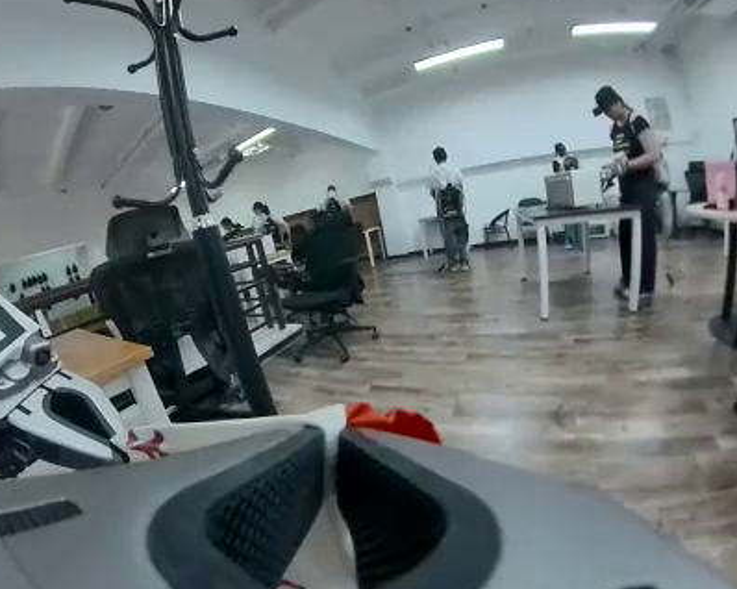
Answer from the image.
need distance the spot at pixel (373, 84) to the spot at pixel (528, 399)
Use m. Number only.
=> 5.12
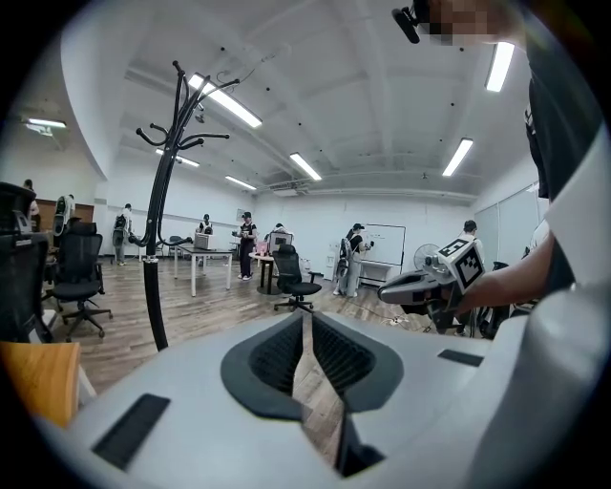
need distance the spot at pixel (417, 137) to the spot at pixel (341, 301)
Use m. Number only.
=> 4.05
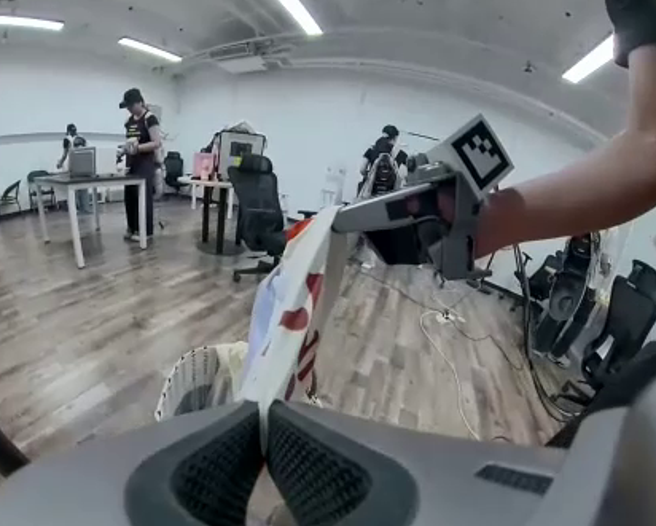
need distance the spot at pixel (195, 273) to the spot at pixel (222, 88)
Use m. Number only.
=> 4.53
